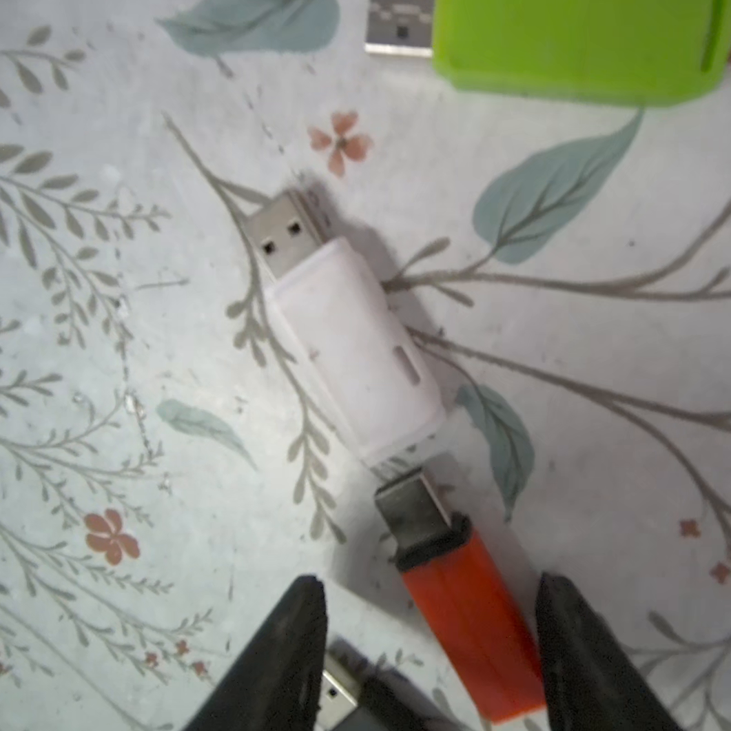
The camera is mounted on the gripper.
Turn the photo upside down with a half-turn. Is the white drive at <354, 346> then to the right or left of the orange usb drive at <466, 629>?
right
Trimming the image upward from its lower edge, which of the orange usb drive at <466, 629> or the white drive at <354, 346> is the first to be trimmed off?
the orange usb drive
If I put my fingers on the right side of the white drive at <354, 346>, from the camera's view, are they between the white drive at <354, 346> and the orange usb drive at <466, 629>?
yes
